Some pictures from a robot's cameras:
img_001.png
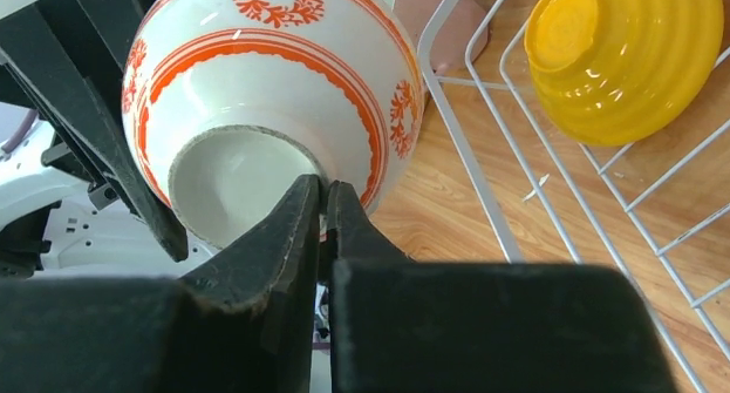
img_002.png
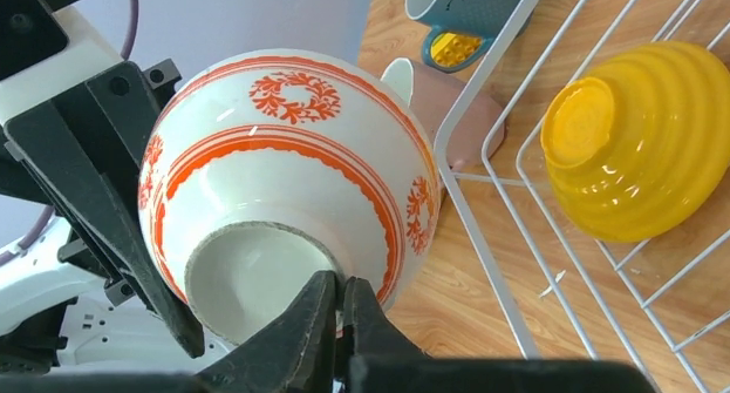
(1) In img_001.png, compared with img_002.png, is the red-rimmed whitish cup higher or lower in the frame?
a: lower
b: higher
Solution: b
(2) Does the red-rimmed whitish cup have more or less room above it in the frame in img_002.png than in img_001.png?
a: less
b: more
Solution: b
